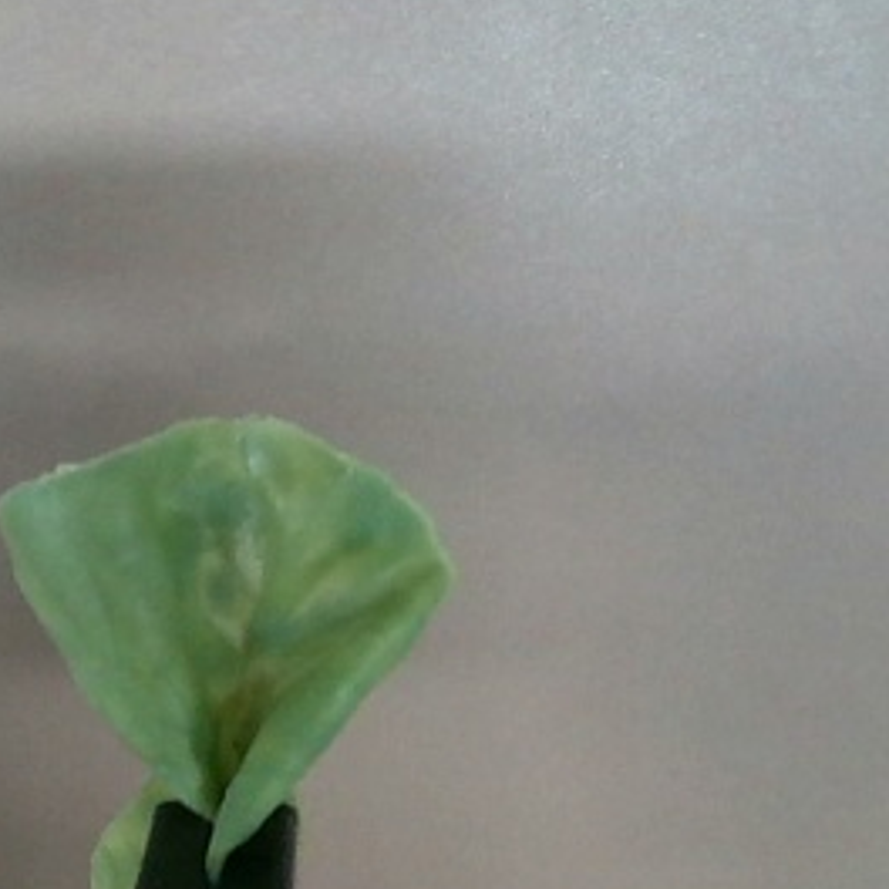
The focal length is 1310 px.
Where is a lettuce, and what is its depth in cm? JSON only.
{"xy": [223, 574], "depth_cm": 15.0}
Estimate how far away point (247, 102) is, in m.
0.279
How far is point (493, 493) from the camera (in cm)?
29.3
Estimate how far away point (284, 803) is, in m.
0.156
